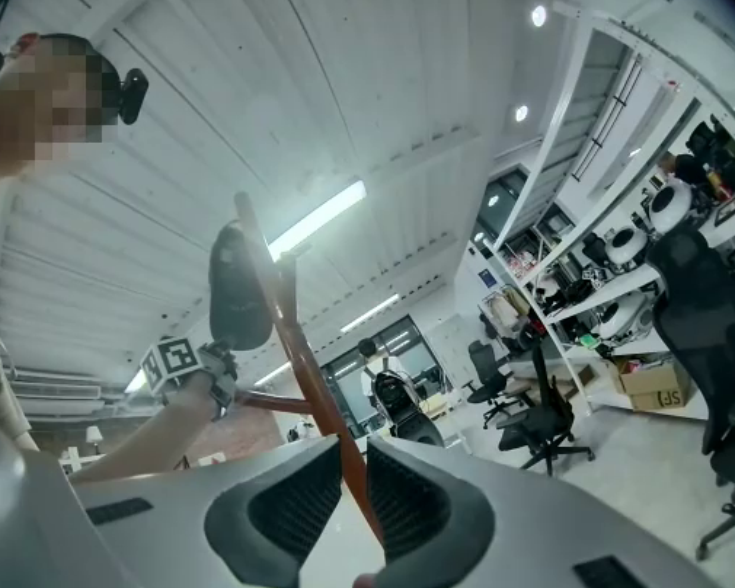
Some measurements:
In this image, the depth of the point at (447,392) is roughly 15 ft.
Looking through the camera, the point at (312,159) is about 5 ft away.
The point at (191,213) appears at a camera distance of 4 ft.
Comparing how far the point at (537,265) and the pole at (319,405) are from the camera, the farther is the point at (537,265).
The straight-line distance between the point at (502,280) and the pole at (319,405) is 20 ft.
